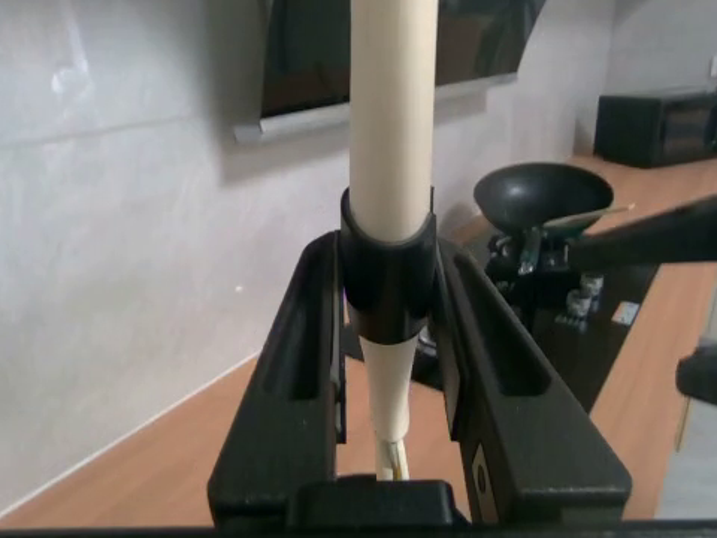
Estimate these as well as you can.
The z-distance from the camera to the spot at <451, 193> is 102 cm.
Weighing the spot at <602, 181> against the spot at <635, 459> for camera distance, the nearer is the spot at <635, 459>.
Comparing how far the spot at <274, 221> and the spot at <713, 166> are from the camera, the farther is the spot at <713, 166>.
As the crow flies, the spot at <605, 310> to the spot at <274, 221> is 53 cm.
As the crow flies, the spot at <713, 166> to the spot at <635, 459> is 110 cm.
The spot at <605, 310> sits 75 cm from the camera.
